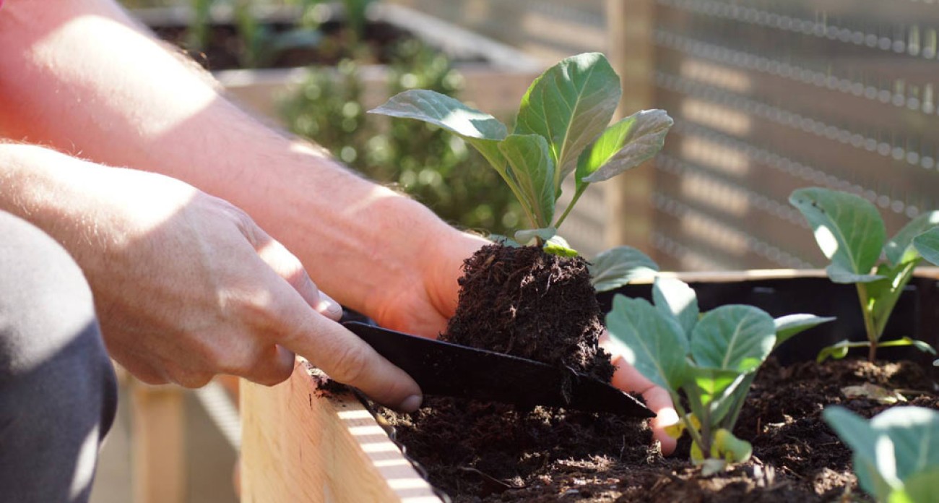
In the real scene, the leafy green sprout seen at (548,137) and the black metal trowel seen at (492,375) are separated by 13cm, point to point.
